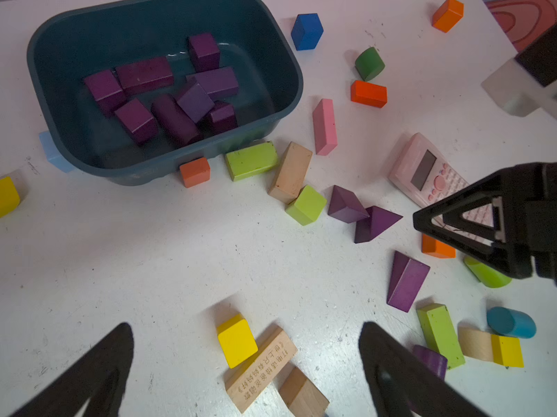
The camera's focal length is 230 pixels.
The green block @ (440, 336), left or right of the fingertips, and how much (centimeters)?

right: 22.0 cm

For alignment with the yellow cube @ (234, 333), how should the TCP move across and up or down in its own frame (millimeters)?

left: 10 mm and down: 105 mm

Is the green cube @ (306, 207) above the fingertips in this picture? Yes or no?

yes

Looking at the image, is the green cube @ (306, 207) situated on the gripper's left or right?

right

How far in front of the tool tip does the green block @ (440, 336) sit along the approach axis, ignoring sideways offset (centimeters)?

approximately 10.9 cm

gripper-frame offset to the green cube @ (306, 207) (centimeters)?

right: 6.6 cm, down: 2.9 cm and forward: 16.3 cm

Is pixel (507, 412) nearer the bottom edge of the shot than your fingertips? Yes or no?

yes

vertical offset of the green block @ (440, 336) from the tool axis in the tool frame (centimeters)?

down: 15.5 cm

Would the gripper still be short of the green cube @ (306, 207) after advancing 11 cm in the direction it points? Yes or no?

yes

